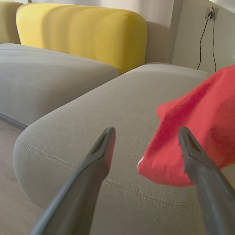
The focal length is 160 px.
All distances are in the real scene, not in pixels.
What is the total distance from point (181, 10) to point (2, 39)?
5.393 ft

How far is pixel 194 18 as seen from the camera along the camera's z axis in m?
1.132

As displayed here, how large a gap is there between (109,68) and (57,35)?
56.7 centimetres

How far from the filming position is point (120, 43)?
1.048m

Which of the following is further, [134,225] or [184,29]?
[184,29]

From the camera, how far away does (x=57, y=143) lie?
440mm

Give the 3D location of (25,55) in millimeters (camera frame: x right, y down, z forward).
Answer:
(-553, -376, 1074)

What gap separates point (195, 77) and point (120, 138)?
673mm

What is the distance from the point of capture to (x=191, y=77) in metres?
0.845

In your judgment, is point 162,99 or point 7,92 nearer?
point 162,99

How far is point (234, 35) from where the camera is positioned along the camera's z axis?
3.410 feet

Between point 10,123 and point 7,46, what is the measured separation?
24.55 inches

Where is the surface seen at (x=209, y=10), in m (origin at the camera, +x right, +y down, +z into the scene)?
(0.674, -0.814, 1.053)

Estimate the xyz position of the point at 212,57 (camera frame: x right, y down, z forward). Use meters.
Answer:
(0.769, -0.497, 1.171)

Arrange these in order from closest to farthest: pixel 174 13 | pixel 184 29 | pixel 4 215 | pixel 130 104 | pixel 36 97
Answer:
pixel 130 104
pixel 4 215
pixel 36 97
pixel 174 13
pixel 184 29

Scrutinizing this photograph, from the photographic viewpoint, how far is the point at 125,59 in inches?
42.74

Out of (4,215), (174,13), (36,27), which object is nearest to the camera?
(4,215)

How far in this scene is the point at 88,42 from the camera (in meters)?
1.179

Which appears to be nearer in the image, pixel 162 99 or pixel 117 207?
pixel 117 207

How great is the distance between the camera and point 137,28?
1044 mm

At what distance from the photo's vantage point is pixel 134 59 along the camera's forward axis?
1116 millimetres

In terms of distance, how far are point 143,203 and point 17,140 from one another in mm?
381

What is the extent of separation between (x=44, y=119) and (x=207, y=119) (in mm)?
503
